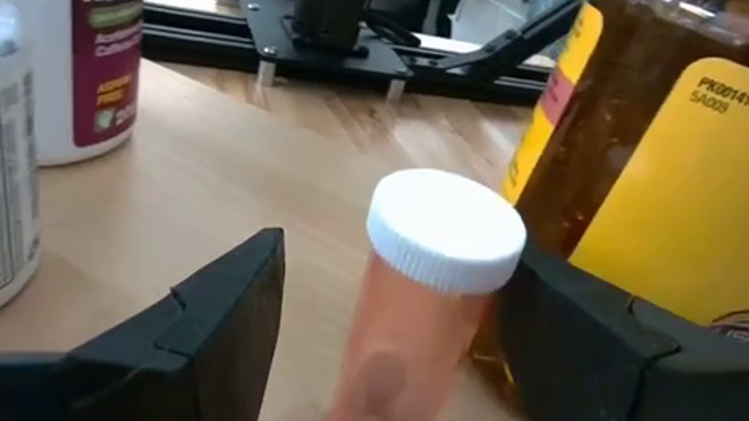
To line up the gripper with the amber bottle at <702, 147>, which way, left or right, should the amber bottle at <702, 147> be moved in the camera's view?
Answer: left
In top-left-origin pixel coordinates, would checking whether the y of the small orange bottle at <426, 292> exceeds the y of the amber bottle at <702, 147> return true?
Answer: yes
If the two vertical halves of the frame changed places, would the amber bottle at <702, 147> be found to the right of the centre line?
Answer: no
